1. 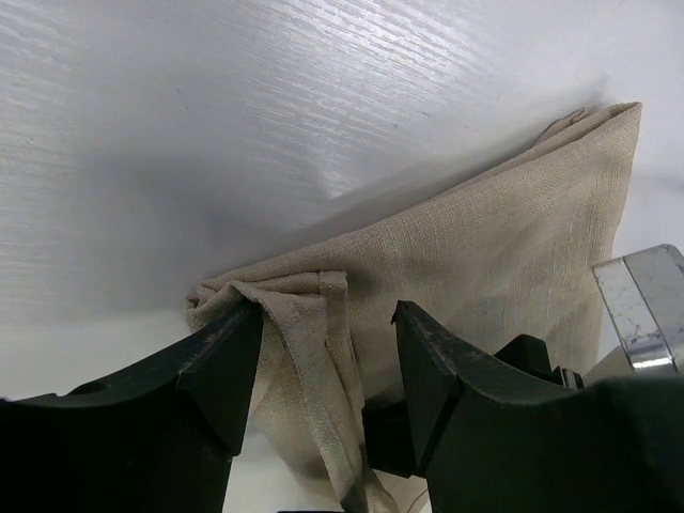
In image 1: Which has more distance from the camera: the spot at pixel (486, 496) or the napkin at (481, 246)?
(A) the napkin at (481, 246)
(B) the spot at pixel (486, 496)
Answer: A
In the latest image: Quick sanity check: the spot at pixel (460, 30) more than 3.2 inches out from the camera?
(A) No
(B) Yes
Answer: B
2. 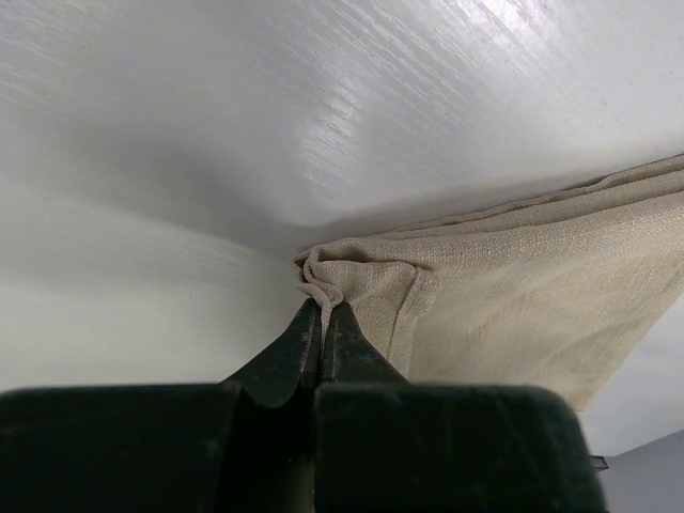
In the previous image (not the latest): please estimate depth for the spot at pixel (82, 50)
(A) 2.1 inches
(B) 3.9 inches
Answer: B
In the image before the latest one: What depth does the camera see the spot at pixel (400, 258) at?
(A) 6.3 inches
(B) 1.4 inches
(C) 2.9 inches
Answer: A
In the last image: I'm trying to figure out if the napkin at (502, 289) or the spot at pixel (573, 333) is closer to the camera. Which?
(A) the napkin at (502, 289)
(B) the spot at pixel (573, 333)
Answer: A
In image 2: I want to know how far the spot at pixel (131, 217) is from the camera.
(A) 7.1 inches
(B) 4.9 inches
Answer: B
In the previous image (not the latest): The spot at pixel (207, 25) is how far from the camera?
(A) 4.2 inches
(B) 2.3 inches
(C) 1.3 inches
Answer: A
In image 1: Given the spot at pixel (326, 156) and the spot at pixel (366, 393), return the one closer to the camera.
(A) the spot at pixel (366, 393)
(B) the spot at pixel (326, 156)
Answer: B
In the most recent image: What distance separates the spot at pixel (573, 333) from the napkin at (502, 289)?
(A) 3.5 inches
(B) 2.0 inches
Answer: A
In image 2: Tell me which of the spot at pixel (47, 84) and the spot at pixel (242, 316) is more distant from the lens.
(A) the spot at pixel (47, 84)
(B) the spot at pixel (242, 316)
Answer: B
